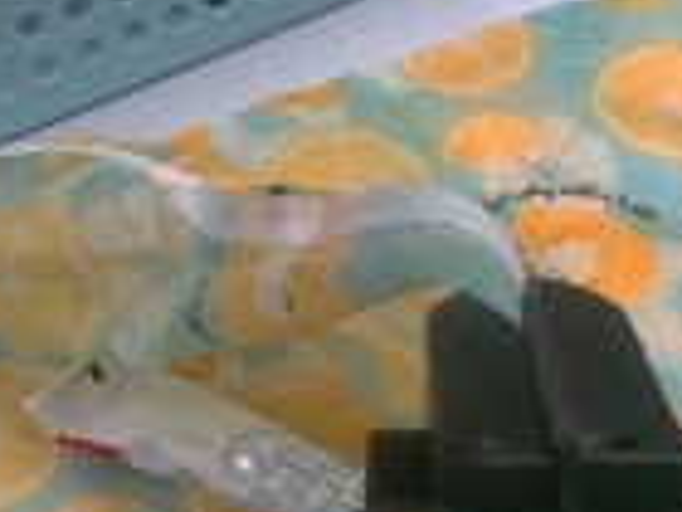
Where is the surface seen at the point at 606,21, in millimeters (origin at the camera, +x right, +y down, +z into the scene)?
(89, -77, 351)

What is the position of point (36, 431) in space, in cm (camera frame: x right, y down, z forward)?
(-7.5, 4.4, 26.8)

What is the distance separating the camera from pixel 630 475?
79mm

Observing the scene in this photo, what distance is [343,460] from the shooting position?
0.736 feet

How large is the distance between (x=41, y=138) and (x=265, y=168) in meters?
0.080

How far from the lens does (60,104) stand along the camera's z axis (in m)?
0.346

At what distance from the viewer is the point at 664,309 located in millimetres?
274

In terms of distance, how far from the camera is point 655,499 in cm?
7.9

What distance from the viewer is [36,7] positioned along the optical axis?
31.8 centimetres

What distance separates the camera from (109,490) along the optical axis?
0.836 ft

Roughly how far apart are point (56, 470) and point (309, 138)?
0.123 meters

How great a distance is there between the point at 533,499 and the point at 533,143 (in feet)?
0.810

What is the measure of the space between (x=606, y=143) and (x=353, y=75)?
84 millimetres

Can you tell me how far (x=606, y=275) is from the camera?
282 mm

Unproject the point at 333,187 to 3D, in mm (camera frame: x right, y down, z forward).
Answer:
(-1, -20, 313)

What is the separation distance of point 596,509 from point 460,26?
309 mm

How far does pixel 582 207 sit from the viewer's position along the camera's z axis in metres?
0.303
